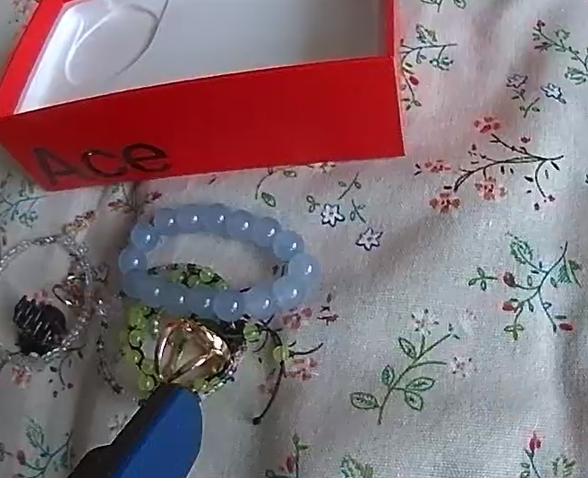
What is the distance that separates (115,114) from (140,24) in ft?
0.23

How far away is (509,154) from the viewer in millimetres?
207

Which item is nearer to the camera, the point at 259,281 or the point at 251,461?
the point at 251,461

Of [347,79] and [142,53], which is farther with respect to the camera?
[142,53]

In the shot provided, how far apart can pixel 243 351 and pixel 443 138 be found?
0.385 feet

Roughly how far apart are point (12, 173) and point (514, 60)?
0.864ft

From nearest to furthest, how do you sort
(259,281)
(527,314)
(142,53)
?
(527,314) < (259,281) < (142,53)

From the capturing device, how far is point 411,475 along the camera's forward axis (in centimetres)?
16.3

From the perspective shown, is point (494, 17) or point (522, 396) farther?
point (494, 17)

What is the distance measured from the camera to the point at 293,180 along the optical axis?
224 millimetres

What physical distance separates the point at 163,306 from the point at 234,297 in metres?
0.03

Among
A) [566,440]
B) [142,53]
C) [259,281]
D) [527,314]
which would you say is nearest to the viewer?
[566,440]

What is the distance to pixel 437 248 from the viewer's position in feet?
0.66

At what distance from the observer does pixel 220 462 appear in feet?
0.59

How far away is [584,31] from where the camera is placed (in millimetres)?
232

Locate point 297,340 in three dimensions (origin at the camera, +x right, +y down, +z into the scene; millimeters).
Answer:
(1, 36, 197)

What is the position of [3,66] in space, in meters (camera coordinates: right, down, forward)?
(-0.190, -0.103, 0.303)

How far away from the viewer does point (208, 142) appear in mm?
217

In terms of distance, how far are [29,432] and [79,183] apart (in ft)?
0.38

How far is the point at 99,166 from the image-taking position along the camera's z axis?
0.24 m

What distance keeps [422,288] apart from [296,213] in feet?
0.19

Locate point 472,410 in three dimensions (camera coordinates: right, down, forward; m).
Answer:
(0.058, 0.058, 0.171)

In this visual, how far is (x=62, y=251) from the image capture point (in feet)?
0.80
